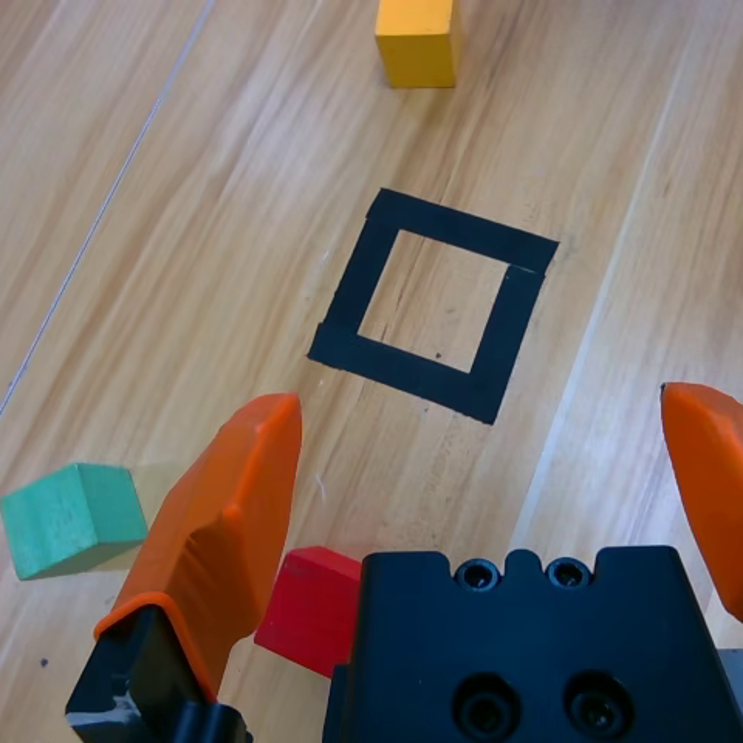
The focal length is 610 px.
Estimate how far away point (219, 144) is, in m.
0.36
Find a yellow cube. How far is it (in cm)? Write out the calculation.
Location: (417, 30)
Edges: (378, 44), (458, 44)
Apparent size = 458 - 378 = 80 px
Actual size: about 4.2 cm
Distance from the camera = focal length * actual size / apparent size = 610 * 4.2 / 80 = 32.0 cm
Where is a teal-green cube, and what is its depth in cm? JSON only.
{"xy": [71, 519], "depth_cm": 27.2}
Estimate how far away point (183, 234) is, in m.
0.35
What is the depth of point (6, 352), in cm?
34.3
